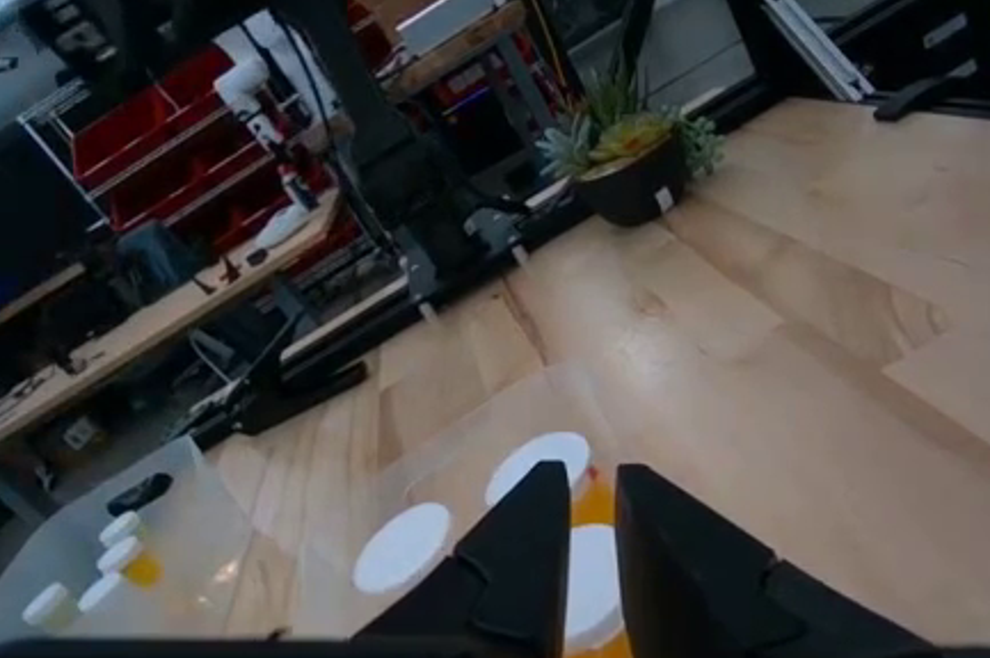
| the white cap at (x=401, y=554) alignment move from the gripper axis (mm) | left 63; down 108 |
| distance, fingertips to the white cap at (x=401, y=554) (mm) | 195 |
